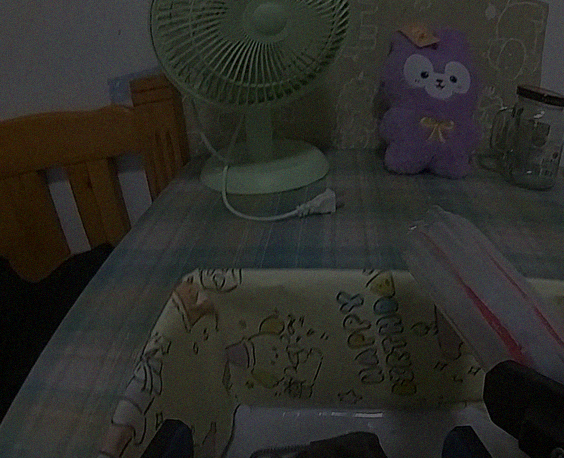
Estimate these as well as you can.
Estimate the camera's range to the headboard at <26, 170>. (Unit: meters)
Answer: 0.677 m.
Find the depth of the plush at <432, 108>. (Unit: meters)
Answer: 0.498 m.
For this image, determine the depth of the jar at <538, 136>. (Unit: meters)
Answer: 0.475 m.
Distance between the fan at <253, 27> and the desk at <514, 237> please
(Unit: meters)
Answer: 0.335 m.
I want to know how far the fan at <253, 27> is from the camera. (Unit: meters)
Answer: 0.371 m.
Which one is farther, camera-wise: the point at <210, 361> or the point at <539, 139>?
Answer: The point at <539, 139>.
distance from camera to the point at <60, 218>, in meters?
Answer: 0.742 m.
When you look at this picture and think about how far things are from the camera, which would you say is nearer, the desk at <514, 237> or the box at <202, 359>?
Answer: The box.
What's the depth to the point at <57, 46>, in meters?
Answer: 0.586 m.
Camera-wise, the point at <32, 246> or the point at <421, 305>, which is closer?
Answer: The point at <421, 305>.
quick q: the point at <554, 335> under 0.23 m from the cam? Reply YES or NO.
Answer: YES.
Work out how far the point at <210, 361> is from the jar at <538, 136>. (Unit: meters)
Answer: 0.509 m.
